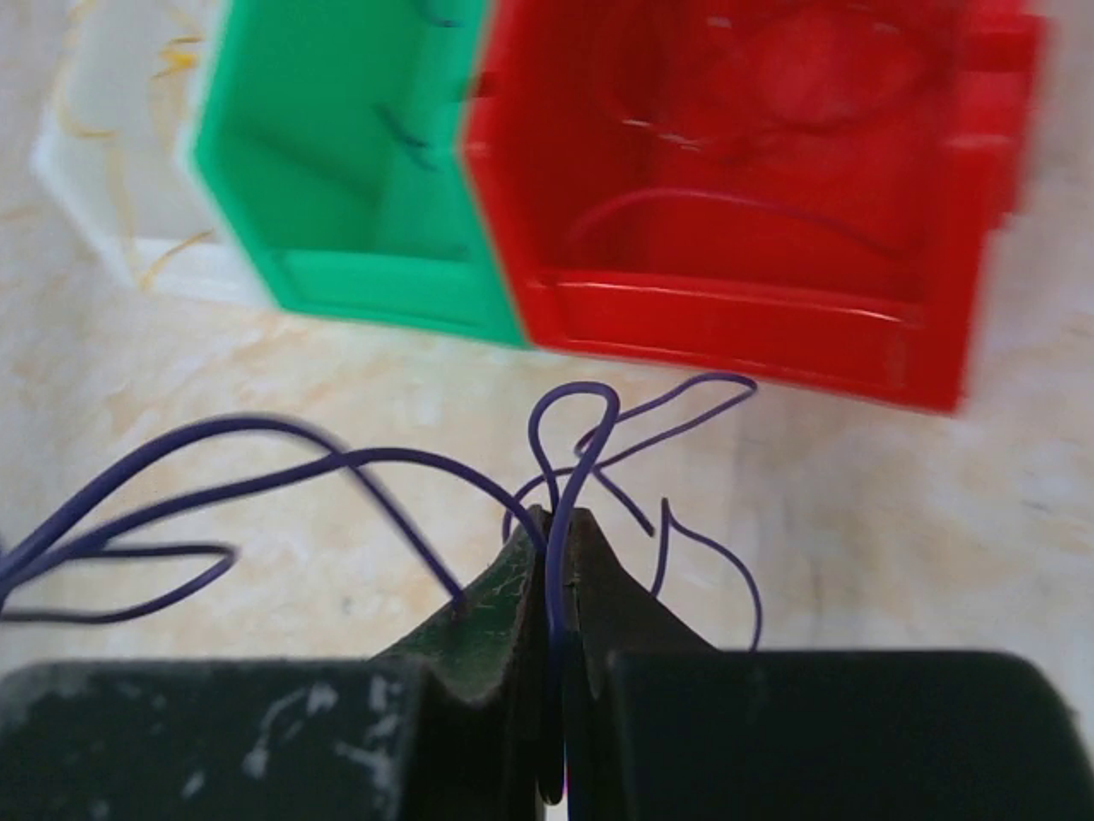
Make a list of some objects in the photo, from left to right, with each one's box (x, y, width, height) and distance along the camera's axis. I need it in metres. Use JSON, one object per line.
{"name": "white plastic bin", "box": [31, 0, 243, 306], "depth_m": 0.320}
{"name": "yellow string", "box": [149, 36, 53, 118], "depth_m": 0.327}
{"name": "green plastic bin", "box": [193, 0, 332, 344], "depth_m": 0.280}
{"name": "red plastic bin", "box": [465, 0, 578, 410], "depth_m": 0.217}

